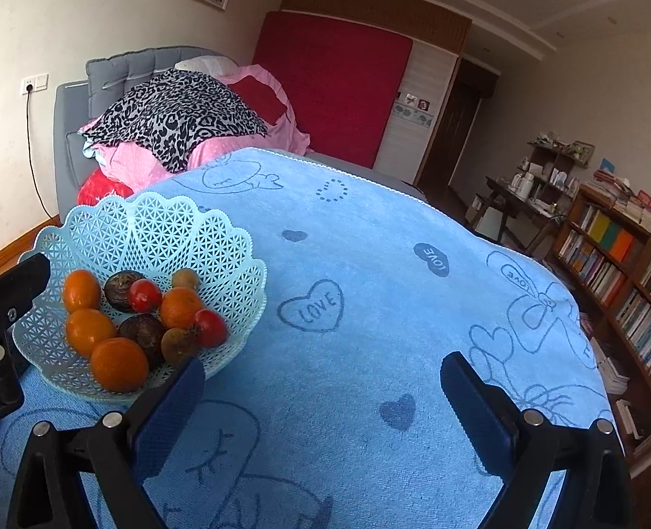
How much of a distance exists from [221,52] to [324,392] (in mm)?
3234

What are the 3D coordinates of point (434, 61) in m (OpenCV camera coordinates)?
(1.336, -2.485, 2.781)

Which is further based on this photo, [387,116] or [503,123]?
[503,123]

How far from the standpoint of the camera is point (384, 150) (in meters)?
3.434

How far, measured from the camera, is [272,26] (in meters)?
2.690

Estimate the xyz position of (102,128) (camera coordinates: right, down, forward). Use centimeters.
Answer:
(-113.2, -70.5, 105.6)

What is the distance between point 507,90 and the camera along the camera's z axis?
3.368m

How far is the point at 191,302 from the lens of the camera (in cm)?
20.1

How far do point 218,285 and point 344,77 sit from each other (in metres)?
3.458

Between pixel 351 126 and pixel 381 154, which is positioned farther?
pixel 381 154

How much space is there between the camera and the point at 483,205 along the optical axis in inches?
113.38

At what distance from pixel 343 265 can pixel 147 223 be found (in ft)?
0.742

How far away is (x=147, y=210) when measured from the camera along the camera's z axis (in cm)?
25.5

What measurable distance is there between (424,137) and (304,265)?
3668 mm

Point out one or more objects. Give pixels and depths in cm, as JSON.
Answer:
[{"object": "blue towel-covered table", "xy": [373, 292], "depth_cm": 32.8}]

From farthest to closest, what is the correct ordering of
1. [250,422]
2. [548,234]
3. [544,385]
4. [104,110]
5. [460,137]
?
1. [460,137]
2. [548,234]
3. [104,110]
4. [544,385]
5. [250,422]

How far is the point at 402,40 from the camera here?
2.596 m

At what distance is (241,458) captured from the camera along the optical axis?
0.496 feet
